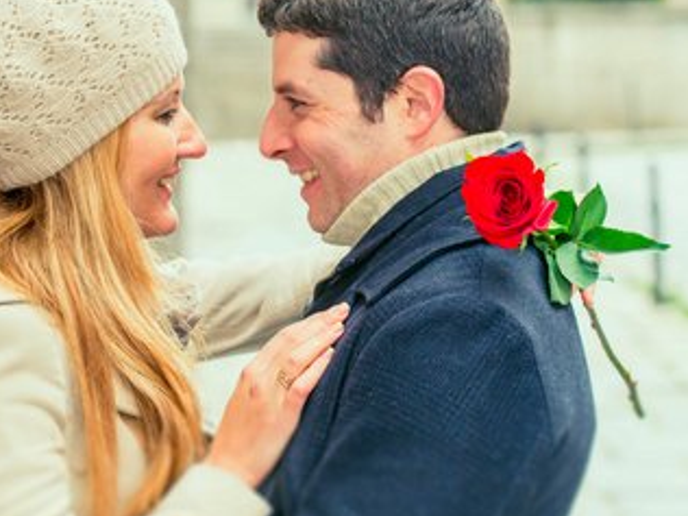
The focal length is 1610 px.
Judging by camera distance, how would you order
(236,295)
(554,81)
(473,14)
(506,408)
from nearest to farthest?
(506,408), (473,14), (236,295), (554,81)

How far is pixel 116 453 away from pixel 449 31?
27.3 inches

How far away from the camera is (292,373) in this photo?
1942 millimetres

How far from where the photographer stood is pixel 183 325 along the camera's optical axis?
7.66ft

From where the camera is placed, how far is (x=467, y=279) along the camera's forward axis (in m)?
1.90

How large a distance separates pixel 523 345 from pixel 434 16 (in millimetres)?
505

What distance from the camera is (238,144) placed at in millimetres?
22600

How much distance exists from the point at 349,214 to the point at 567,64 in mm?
23607

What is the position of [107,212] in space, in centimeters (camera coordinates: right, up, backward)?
(-30, 6, -202)

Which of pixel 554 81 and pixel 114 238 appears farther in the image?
pixel 554 81

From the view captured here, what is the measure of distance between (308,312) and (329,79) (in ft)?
1.14

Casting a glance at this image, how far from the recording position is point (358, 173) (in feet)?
7.24

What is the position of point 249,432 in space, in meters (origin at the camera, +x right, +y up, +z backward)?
(-0.11, -0.21, -1.90)

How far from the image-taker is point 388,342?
6.04 feet

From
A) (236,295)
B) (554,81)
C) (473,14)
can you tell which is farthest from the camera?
(554,81)

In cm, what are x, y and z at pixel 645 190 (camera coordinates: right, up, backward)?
(306, 69, -1650)

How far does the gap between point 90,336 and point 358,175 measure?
1.60ft

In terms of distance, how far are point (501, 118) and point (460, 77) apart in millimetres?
126

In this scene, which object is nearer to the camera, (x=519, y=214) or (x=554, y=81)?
(x=519, y=214)

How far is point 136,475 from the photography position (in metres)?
1.97

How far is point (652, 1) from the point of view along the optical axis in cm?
2733

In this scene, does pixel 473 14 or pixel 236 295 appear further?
pixel 236 295

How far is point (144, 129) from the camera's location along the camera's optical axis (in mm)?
2038
